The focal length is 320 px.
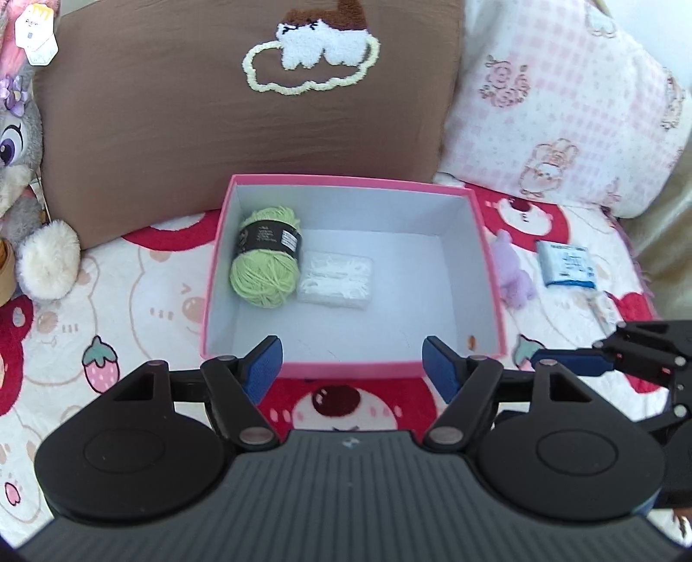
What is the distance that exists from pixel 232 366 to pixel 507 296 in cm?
39.6

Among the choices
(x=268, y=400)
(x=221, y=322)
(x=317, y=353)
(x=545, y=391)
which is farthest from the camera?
(x=317, y=353)

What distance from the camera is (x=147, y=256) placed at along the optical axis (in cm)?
38.9

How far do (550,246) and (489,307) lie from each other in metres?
0.251

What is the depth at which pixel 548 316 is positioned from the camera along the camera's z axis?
416mm

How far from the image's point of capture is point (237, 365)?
0.341ft

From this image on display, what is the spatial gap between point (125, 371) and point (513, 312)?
0.527 m

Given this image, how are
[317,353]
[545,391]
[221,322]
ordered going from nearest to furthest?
[545,391], [221,322], [317,353]

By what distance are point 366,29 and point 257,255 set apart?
27.8 cm

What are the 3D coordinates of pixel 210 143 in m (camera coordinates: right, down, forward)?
(-0.164, -0.146, 0.339)

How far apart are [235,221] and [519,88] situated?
16.36 inches

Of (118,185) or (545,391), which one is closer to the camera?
(545,391)

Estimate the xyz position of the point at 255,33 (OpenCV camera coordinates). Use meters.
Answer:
(-0.104, -0.260, 0.279)

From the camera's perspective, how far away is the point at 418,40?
30.0cm

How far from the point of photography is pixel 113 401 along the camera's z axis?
0.196ft

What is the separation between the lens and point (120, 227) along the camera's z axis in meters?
0.375

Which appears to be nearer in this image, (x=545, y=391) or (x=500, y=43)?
(x=545, y=391)

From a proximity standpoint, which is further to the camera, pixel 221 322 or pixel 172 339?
pixel 172 339

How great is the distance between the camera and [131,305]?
357 millimetres

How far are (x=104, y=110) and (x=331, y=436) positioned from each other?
0.441 metres

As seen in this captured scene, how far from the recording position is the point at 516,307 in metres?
0.417

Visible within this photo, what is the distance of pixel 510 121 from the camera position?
39.8cm

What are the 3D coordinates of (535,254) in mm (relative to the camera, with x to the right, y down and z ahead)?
(306, -20, 466)
